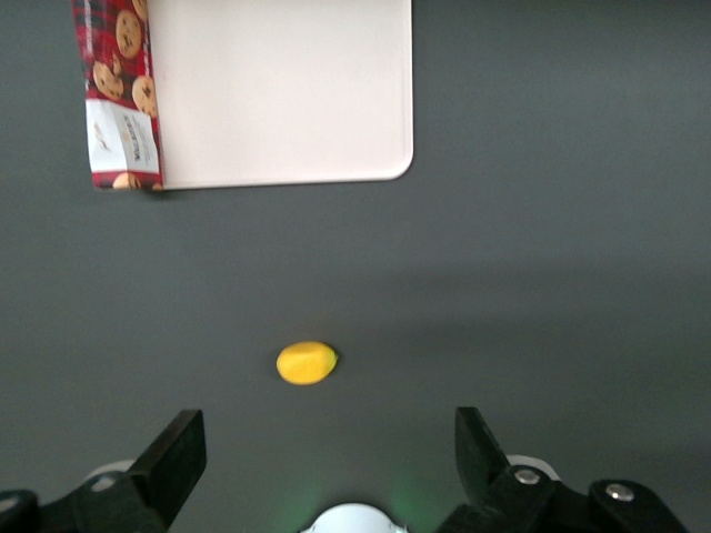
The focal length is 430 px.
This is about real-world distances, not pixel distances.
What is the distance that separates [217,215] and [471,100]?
36.6 centimetres

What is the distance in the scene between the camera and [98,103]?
472 millimetres

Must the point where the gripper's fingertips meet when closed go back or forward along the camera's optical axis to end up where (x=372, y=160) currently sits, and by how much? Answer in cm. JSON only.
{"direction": "forward", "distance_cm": 40.0}

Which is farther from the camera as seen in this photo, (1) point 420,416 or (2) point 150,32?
(1) point 420,416

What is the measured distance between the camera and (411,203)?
1.901 feet

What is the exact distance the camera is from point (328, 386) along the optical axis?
2.124ft

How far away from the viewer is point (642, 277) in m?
0.608

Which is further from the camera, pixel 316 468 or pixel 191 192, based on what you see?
pixel 316 468

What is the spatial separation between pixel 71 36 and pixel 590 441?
91.9cm

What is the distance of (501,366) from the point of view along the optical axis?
2.100 feet

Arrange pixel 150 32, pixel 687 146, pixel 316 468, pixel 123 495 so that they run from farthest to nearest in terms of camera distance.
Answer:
1. pixel 316 468
2. pixel 687 146
3. pixel 150 32
4. pixel 123 495

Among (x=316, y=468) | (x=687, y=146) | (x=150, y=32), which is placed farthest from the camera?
(x=316, y=468)

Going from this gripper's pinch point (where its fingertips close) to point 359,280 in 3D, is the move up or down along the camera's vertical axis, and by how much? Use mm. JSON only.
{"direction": "up", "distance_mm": 41}

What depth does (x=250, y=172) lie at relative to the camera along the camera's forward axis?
0.567 metres

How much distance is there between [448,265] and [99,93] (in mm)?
469

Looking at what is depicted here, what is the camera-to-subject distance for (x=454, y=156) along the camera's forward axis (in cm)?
56.4

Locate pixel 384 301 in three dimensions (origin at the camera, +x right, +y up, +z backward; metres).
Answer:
(0.037, -0.041, -0.613)

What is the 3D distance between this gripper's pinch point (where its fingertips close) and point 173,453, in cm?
5.7

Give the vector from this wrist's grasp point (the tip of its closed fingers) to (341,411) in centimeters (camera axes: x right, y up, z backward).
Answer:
(-1.4, -16.0, -49.4)

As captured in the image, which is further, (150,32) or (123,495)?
(150,32)

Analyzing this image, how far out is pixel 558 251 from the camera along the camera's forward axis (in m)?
0.597

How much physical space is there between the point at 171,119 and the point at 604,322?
661mm

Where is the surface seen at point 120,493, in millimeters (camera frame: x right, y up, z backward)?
(-55, -51, -99)

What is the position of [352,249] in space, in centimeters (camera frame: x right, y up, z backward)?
(-0.8, 3.2, -59.5)

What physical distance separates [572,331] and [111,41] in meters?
0.696

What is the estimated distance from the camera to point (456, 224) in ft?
1.926

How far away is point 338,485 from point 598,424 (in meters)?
0.420
